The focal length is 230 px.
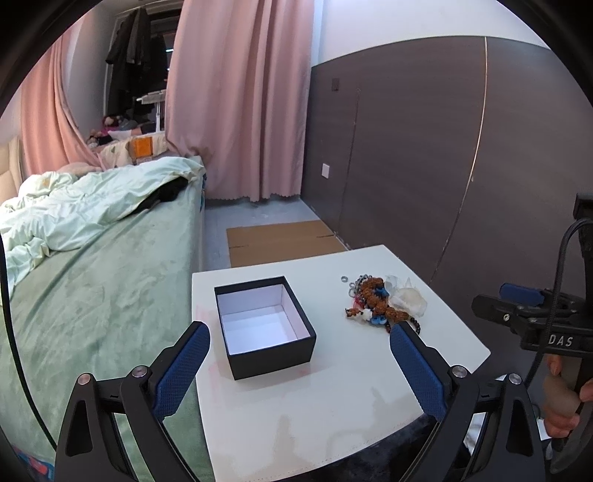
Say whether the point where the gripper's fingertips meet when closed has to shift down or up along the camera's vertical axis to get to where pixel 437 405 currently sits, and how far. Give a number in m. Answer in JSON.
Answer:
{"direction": "down", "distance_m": 0.017}

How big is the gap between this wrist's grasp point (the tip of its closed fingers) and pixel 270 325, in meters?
0.212

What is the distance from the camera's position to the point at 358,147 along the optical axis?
1.113m

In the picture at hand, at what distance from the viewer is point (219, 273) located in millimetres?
417

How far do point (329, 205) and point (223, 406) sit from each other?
1440 millimetres

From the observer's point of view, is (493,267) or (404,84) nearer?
(493,267)

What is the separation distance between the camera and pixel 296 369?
27.2 cm

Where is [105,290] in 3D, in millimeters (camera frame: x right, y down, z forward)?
(-385, 65, 331)

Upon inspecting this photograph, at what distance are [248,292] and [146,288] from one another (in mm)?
216

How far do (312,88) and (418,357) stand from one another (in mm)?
1928

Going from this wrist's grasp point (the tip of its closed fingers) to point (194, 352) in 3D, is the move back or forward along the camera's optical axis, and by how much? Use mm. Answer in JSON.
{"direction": "back", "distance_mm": 42}

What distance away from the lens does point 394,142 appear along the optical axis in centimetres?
86.0

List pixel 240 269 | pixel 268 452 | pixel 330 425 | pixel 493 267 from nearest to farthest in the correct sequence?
pixel 268 452
pixel 330 425
pixel 240 269
pixel 493 267

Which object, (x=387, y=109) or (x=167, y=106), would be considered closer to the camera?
(x=387, y=109)

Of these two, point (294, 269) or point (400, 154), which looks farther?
point (400, 154)

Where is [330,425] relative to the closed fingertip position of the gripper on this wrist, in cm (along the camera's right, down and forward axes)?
(3.7, 15.6, 7.8)

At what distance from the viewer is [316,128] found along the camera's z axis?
4.943 feet

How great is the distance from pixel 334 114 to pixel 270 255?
0.994 meters

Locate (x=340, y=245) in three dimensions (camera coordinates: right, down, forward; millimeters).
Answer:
(259, -79, 1406)

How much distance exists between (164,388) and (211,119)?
1.716 metres

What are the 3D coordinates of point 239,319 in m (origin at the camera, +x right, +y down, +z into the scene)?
(-0.089, 0.092, 0.330)

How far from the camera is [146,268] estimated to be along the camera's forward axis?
0.405m

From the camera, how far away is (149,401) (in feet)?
0.176

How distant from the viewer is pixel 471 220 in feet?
1.935

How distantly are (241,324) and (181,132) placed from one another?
58.96 inches

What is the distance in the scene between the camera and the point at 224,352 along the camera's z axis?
0.282m

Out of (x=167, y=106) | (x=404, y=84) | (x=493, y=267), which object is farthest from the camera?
(x=167, y=106)
